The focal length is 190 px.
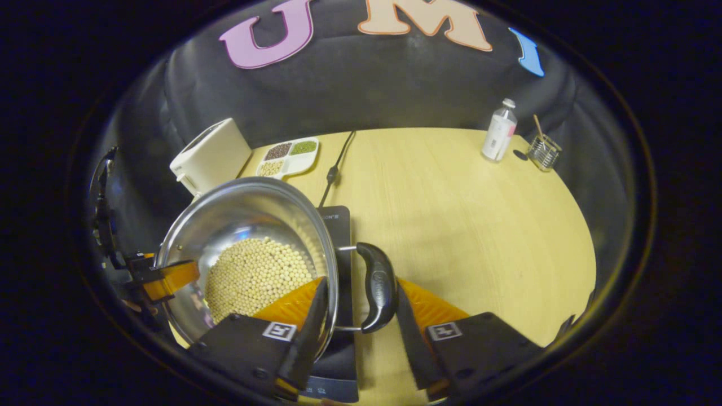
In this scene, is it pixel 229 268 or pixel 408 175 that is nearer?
pixel 229 268

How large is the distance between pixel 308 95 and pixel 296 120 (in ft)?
0.303

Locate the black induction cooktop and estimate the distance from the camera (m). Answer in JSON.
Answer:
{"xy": [338, 225], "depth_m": 0.225}

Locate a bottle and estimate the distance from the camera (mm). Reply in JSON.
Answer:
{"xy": [499, 132], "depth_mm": 286}

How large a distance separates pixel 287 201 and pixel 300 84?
390 millimetres

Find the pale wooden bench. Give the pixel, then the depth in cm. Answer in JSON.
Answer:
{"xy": [462, 213], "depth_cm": 28.7}

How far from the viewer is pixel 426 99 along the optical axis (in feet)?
1.276

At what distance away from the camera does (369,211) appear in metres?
0.308

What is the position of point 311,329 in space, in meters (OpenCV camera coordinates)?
(-0.027, 0.073, 0.074)

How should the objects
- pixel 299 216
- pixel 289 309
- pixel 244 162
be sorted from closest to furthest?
pixel 289 309 → pixel 299 216 → pixel 244 162

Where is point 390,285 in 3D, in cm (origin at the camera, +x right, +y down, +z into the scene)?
(1.9, 6.0, 11.4)

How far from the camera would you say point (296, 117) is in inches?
16.53

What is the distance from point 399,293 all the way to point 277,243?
0.548 ft

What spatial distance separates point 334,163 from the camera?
0.394 m

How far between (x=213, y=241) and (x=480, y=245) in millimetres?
422

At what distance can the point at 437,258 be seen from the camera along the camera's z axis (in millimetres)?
244

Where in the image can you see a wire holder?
(542, 153)

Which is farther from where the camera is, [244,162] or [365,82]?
[244,162]

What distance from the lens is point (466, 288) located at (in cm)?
20.8

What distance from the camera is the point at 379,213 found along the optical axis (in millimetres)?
305

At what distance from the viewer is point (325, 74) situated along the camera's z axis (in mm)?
315

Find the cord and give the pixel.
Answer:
(334, 169)
